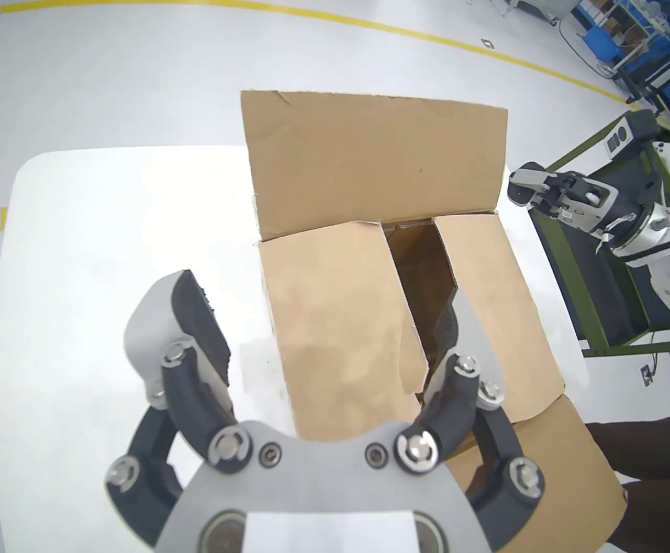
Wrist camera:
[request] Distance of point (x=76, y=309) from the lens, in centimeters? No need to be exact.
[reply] 31 cm.
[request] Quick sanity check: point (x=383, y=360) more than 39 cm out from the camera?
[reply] No.
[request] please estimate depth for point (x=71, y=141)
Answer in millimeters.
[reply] 975 mm.
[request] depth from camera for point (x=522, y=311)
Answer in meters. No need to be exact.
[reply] 0.27 m.
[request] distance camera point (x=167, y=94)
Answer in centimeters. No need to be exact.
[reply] 116 cm.
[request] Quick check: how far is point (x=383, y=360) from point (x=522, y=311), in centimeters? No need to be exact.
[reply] 18 cm.
